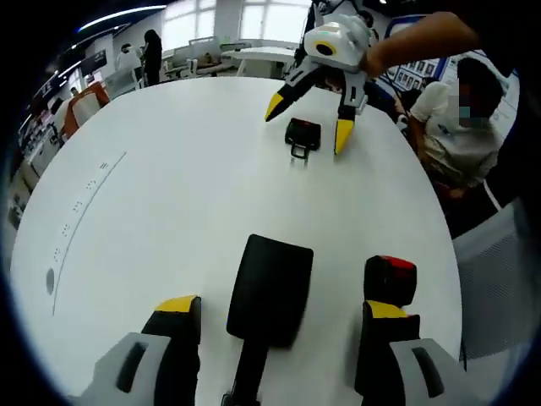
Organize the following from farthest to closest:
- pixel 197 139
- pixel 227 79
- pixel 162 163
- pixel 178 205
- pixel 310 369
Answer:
pixel 227 79 > pixel 197 139 > pixel 162 163 > pixel 178 205 > pixel 310 369

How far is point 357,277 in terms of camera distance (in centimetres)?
14.9

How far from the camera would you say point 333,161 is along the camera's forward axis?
0.233 meters

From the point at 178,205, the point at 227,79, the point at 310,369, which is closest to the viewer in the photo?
the point at 310,369

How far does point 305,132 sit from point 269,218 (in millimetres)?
137

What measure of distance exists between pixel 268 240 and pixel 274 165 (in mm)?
118

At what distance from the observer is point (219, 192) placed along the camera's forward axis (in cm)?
17.8

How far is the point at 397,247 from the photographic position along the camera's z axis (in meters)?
0.172

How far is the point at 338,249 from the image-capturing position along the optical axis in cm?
16.2

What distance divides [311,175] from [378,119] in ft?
1.225

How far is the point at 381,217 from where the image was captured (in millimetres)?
192

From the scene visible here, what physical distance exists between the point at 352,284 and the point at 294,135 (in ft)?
0.639

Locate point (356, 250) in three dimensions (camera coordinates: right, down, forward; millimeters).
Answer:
(77, 31, 164)

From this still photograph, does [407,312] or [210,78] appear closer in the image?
[407,312]

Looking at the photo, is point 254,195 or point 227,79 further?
point 227,79

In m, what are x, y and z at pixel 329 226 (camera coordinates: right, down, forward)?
(0.051, 0.007, 0.175)

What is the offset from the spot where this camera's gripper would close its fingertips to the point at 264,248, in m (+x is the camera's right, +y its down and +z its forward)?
(-0.013, -0.039, 0.005)

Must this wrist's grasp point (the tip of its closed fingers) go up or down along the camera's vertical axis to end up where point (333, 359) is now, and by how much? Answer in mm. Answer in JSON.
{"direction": "down", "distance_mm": 53}

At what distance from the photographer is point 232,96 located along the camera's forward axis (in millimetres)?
328

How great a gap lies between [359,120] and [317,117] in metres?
0.124

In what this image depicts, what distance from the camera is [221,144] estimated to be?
223 mm

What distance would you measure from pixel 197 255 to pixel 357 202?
18.1 centimetres

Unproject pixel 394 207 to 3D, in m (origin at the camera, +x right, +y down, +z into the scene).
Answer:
(0.157, -0.016, 0.206)

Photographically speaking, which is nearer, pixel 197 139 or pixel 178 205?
pixel 178 205

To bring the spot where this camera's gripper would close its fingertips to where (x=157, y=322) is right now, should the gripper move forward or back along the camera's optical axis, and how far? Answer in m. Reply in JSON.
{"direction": "back", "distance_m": 0.051}

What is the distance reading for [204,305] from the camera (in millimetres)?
119

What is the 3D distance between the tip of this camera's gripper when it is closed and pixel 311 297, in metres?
0.031
